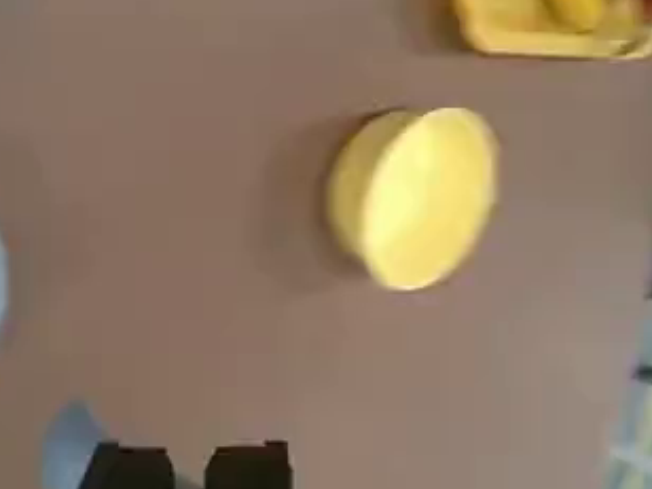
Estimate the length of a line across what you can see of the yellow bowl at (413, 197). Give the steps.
Physical size ~ 11.8 cm
Edges: (411, 109), (411, 291)
Size in the image = 291 - 109 = 182 px
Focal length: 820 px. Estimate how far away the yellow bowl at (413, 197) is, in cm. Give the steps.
Depth = focal length * physical size / size in the image = 820 * 11.8 / 182 = 53.2 cm
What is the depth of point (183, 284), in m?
0.474
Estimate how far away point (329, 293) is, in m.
0.552
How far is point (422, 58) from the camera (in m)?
0.538
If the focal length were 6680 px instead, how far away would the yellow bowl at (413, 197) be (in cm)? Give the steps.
Depth = focal length * physical size / size in the image = 6680 * 11.8 / 182 = 433.1 cm
